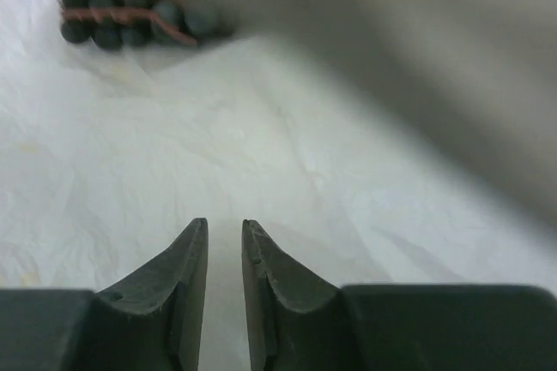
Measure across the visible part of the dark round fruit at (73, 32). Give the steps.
Physical size ≈ 1.8 cm
Opposite edges: (61, 32), (90, 32)
Apparent size = 90 − 61 = 29 px
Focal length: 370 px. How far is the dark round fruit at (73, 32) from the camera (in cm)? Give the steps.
Depth = focal length × physical size ÷ apparent size = 370 × 1.8 ÷ 29 = 23.0 cm
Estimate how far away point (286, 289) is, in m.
0.078
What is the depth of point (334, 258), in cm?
16.9
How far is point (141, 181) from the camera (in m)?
0.205
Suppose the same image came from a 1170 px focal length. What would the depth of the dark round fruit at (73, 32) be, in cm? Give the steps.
Depth = focal length × physical size ÷ apparent size = 1170 × 1.8 ÷ 29 = 72.6 cm
